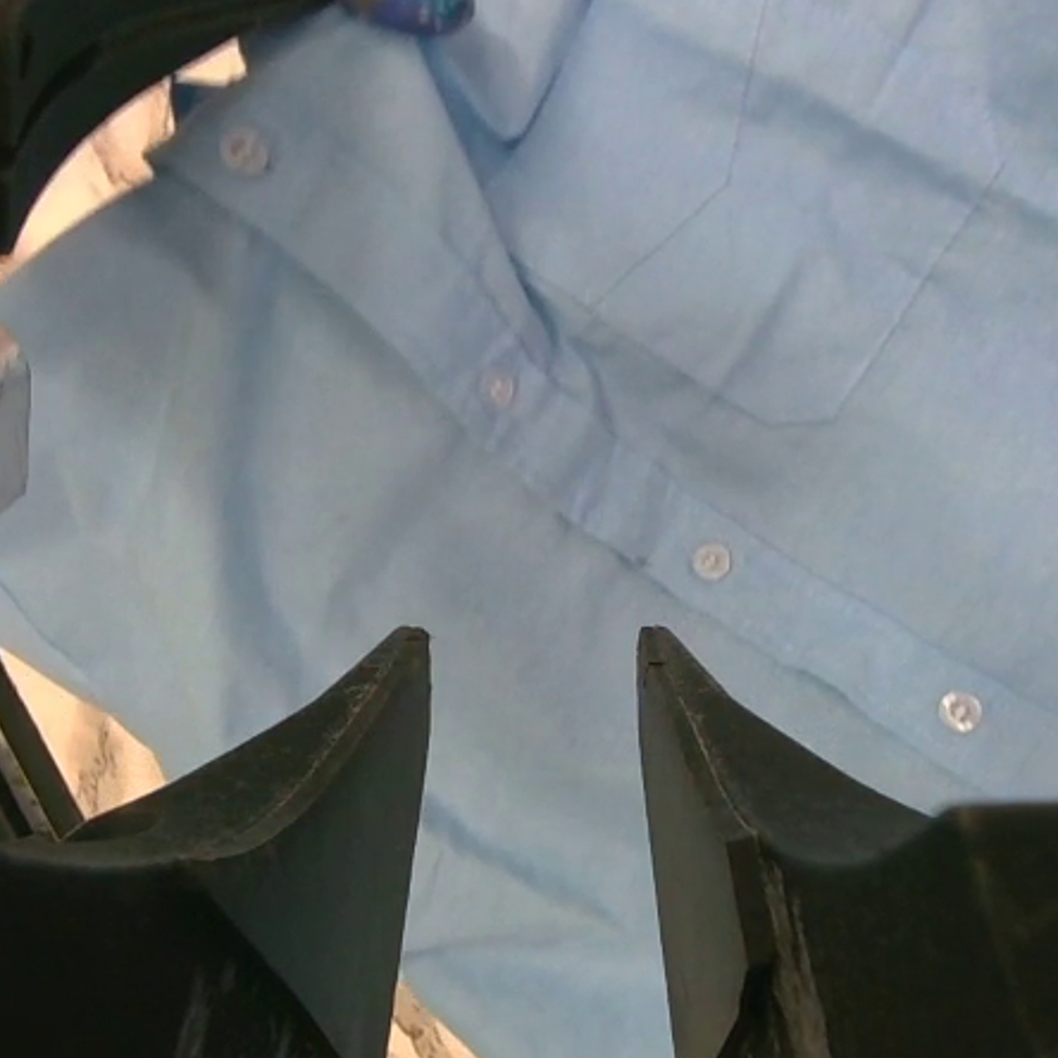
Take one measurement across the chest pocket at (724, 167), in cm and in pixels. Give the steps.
True size ≈ 13.2 cm
Endpoints: (561, 75), (922, 280)
Size in the image = √((922 - 561)² + (280 - 75)²) = 415 px
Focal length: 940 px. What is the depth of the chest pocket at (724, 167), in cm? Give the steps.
Depth = focal length × true size / size in the image = 940 × 13.2 / 415 = 29.9 cm
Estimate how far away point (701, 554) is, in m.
0.286
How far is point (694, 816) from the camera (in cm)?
7.6
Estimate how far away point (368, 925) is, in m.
0.103
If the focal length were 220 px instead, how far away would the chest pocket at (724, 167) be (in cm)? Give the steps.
Depth = focal length × true size / size in the image = 220 × 13.2 / 415 = 7.0 cm
